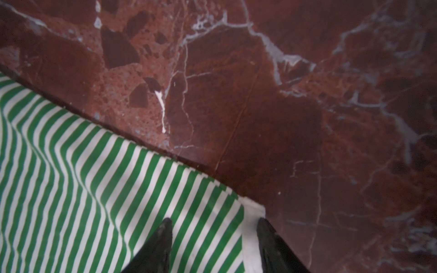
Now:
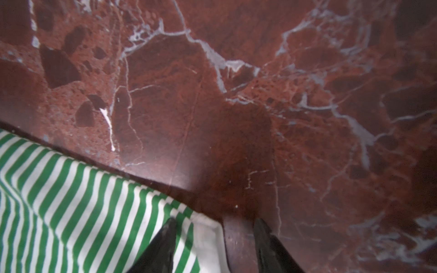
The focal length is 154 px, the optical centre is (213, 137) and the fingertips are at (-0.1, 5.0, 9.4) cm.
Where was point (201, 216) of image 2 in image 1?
[247, 199]
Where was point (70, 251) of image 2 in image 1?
[118, 227]
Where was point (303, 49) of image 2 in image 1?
[359, 49]
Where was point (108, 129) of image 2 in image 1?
[161, 112]
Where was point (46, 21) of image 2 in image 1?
[110, 4]
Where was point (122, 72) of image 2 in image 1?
[181, 58]
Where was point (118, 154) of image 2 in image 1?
[167, 136]
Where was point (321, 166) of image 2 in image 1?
[364, 160]
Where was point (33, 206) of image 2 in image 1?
[85, 180]
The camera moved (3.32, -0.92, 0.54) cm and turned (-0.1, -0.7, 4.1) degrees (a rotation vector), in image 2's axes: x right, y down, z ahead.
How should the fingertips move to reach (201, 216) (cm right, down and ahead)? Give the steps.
In image 1: (247, 199)
Lens distortion: small
Corrected for the turn = (247, 199) rotated by (0.1, 0.7, -4.1) degrees = (253, 196)
Parallax in x = 253 − 201 = 52 px
Pixels from centre = 253 − 213 = 40 px
Depth = (focal length × move right − pixels from centre × move ahead) / parallax = (154 × 3.32 − 40 × 0.54) / 52 = (511.28 − 21.6) / 52 = 489.68 / 52 = 9.4 cm
Right of the camera ≈ -0.7 cm
Down from the camera ≈ 4.5 cm
From the fingertips = (right, down, depth) − fingertips = (-0.7, 4.5, 9.4) − (-0.1, 5.0, 9.4) = (-0.6, -0.5, 0.0) cm
If I closed now, would that point be between the fingertips? yes
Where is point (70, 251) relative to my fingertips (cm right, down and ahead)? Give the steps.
In image 1: (118, 227)
Lens distortion: small
Corrected for the turn = (118, 227) rotated by (0.1, 0.7, -4.1) degrees = (127, 232)
Parallax in x = 127 − 70 = 57 px
Pixels from centre = 127 − 213 = -86 px
Depth = (focal length × move right − pixels from centre × move ahead) / parallax = (154 × 3.32 − (-86) × 0.54) / 57 = (511.28 − (-46.44)) / 57 = 557.72 / 57 = 9.8 cm
Right of the camera ≈ -9.1 cm
Down from the camera ≈ 6.8 cm
From the fingertips = (right, down, depth) − fingertips = (-9.1, 6.8, 9.8) − (-0.1, 5.0, 9.4) = (-9.0, 1.8, 0.4) cm
If I closed now, would that point be between the fingertips? no
